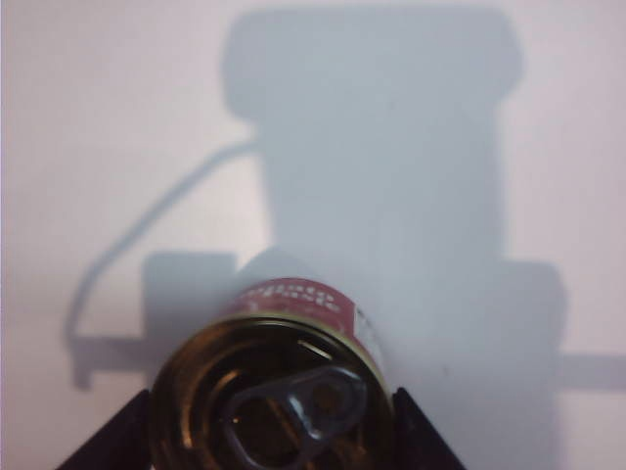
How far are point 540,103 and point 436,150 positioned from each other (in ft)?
0.095

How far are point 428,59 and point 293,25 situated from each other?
3.7 cm

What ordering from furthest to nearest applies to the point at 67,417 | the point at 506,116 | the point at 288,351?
the point at 67,417 > the point at 506,116 > the point at 288,351

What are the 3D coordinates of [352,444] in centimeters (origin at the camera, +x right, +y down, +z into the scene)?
(0.7, 4.4, 9.3)

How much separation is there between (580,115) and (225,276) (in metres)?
0.108

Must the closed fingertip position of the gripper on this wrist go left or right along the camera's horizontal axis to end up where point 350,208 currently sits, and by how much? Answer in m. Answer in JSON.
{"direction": "right", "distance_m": 0.018}

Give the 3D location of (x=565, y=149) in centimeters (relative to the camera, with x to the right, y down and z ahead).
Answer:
(6.6, -2.3, 12.0)

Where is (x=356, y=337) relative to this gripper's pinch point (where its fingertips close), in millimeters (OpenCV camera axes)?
(18, -13, 10)

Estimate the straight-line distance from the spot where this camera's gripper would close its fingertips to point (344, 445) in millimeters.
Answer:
16

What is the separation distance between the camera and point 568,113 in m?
0.118

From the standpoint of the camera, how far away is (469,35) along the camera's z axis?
0.116m

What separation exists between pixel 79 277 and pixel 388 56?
111 mm

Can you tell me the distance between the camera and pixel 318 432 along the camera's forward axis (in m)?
0.091

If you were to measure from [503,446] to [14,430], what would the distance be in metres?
0.158

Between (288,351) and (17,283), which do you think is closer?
(288,351)

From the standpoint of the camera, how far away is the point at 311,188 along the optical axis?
12.6 cm

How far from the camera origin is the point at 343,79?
0.395 feet

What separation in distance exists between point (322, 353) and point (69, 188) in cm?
9.1

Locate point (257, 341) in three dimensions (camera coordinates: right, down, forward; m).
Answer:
(-0.013, 0.023, 0.094)

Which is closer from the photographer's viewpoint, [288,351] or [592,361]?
[288,351]

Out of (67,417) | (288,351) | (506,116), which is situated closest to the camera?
(288,351)

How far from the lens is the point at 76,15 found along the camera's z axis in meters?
0.122

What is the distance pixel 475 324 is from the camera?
131 mm

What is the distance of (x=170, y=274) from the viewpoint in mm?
134

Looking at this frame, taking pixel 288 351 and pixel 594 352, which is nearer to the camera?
pixel 288 351

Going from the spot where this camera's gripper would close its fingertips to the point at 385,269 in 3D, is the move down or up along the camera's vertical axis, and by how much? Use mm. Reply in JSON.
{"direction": "up", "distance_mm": 27}

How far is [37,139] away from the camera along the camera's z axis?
12.9 centimetres
